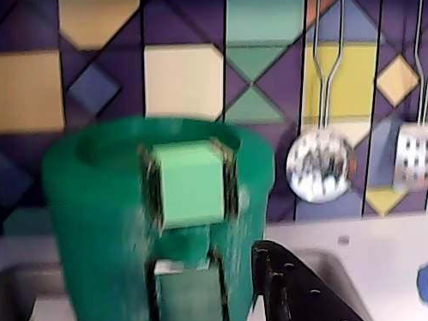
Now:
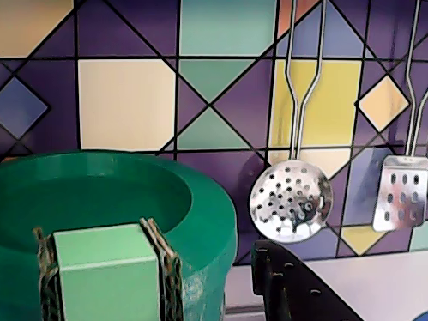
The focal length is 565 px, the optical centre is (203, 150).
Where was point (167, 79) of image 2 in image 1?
[216, 62]
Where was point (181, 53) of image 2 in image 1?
[227, 41]
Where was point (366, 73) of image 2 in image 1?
[381, 54]
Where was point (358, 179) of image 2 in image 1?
[379, 148]
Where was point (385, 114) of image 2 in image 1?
[399, 90]
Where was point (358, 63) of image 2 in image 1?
[374, 46]
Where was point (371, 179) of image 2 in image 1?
[390, 148]
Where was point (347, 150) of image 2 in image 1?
[368, 123]
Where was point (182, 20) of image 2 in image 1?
[228, 14]
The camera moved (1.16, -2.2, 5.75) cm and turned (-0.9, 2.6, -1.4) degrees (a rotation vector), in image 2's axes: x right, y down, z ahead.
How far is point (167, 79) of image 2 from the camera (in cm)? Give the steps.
Match in image 1: (216, 62)
Lens distortion: small
Corrected for the turn = (216, 62) rotated by (0.9, -2.6, 1.4) degrees = (193, 53)
Parallax in x = 193 − 167 = 26 px
Pixels from centre = 193 − 203 = -10 px
Depth = (focal length × move right − pixels from centre × move ahead) / parallax = (565 × 1.16 − (-10) × 5.75) / 26 = (655.4 − (-57.5)) / 26 = 712.9 / 26 = 27.4 cm
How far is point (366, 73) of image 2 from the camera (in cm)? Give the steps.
Match in image 1: (381, 54)
Lens distortion: too large to triangulate
Depth ≈ 29.1 cm
